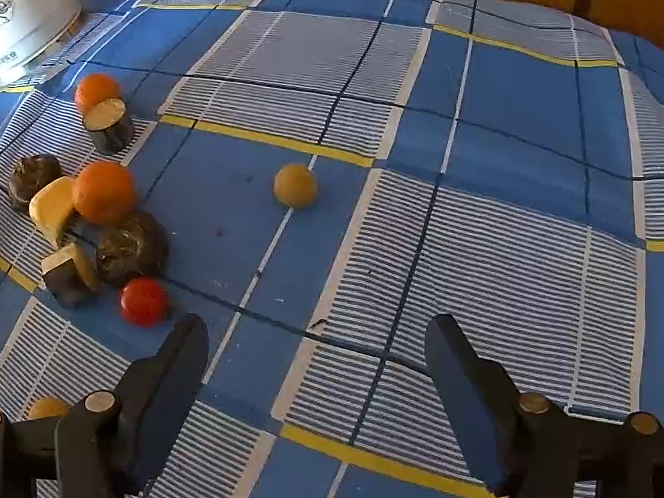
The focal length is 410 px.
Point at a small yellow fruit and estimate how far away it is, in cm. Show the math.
Location: (296, 184)
Edge pixels: (295, 163), (295, 207)
Size in the image = 207 − 163 = 44 px
Actual size ≈ 2.4 cm
Distance from the camera = focal length × actual size ÷ size in the image = 410 × 2.4 ÷ 44 = 22.4 cm
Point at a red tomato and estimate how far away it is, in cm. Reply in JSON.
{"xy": [143, 302], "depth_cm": 18.9}
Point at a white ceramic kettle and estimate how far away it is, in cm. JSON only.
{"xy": [13, 3], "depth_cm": 32.1}
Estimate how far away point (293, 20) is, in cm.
34.0
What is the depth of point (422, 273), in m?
0.201
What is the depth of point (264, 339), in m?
0.192
